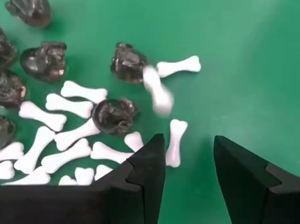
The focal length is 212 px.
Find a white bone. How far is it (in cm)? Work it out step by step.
Position in the image: (175, 143)
Opposite edges: (170, 166), (179, 121)
Apparent size = sqrt((179 - 170)**2 + (166 - 121)**2) = 46 px
Real size ~ 2.5 cm
Depth = focal length * real size / apparent size = 212 * 2.5 / 46 = 11.5 cm
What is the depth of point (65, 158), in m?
0.110
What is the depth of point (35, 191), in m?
0.035
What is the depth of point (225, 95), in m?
0.124
